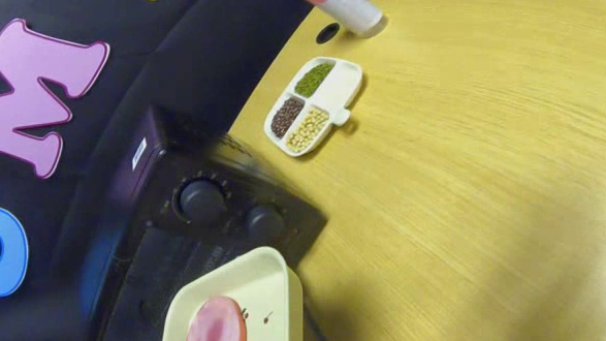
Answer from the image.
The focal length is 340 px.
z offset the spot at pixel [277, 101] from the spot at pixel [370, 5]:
12.1 cm
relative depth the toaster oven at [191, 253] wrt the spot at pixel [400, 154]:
-5.2 cm
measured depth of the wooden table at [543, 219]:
19.7 cm
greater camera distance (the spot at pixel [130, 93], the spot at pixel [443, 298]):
the spot at pixel [130, 93]
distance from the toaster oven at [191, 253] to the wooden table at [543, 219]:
29.1 cm
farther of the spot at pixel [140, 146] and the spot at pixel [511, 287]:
the spot at pixel [140, 146]
